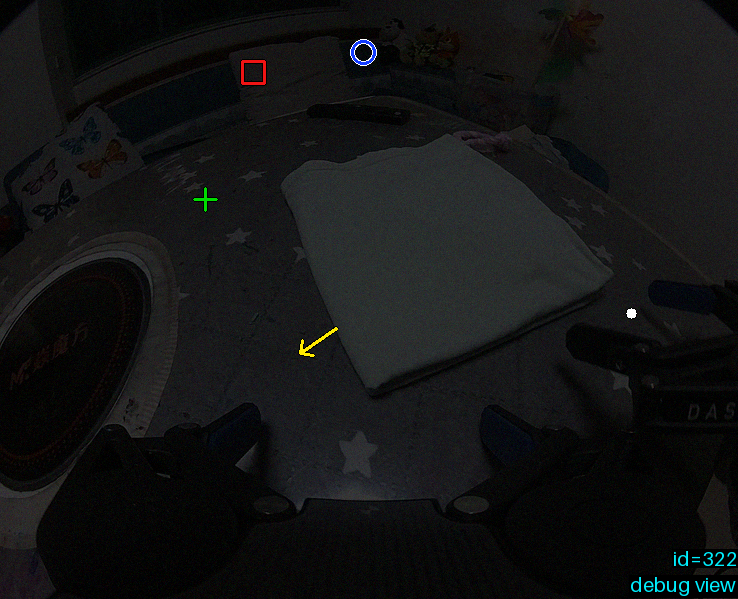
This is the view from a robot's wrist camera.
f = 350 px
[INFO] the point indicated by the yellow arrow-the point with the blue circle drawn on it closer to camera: The point indicated by the yellow arrow
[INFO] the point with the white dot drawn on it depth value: 20.7 centimeters
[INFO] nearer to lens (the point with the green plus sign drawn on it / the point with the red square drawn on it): The point with the green plus sign drawn on it
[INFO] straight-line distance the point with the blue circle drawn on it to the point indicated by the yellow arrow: 205.8 centimeters
